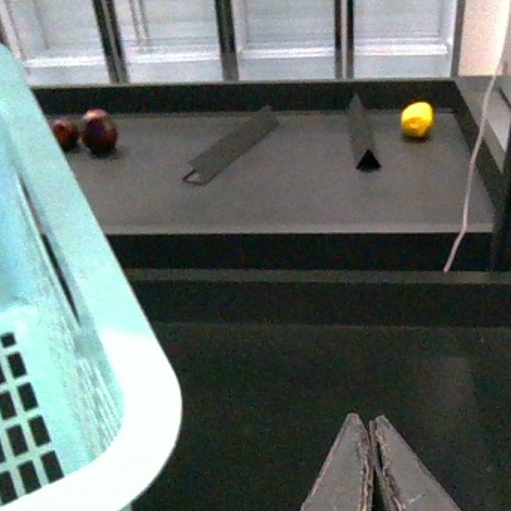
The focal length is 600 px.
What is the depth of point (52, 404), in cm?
38.4
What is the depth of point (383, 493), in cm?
8.1
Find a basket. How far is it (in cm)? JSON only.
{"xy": [8, 380], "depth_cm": 38.8}
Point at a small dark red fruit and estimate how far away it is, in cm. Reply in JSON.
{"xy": [100, 133], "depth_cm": 123.1}
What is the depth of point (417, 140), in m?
1.241
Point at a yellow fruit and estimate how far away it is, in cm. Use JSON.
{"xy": [417, 115], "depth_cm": 122.9}
